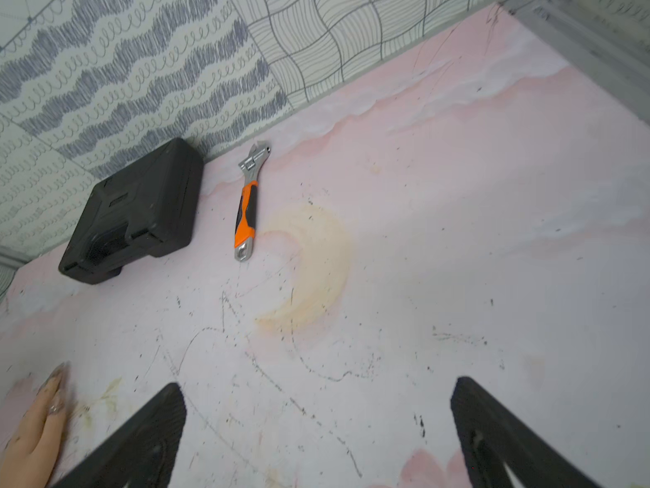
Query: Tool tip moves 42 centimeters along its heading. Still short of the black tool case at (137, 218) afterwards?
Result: No
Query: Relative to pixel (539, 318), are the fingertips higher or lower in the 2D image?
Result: Lower
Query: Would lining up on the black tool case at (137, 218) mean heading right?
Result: No
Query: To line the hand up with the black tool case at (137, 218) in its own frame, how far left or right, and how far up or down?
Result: Left: 26.6 centimeters; down: 7.4 centimeters
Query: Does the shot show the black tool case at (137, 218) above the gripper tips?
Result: Yes
